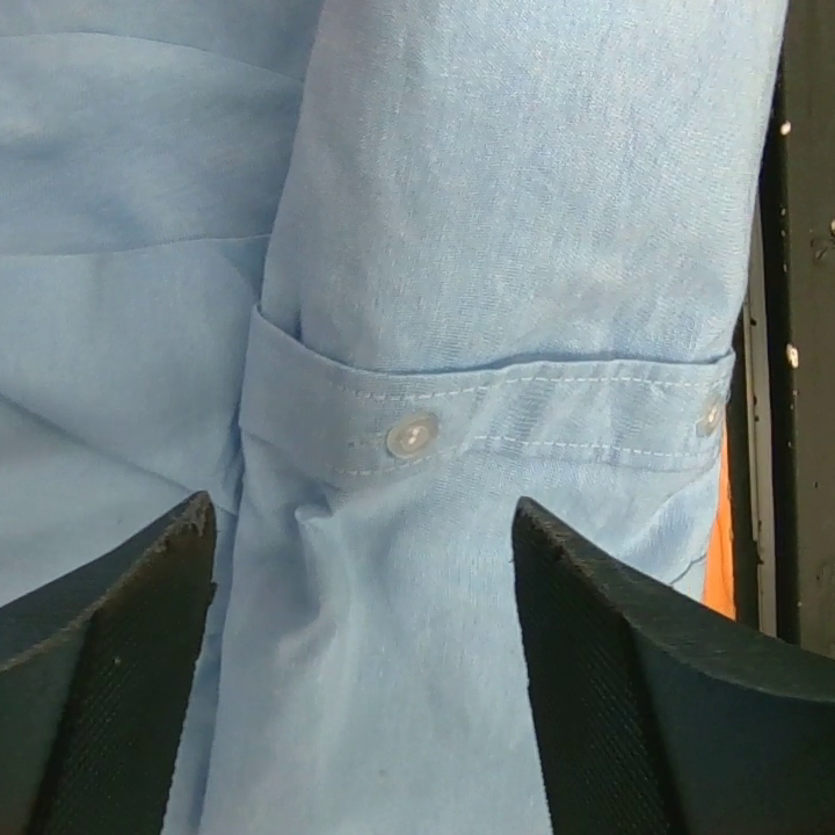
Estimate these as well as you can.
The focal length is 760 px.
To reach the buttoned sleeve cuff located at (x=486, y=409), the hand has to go right.
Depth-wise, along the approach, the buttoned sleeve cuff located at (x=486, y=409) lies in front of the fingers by 0.03 metres.
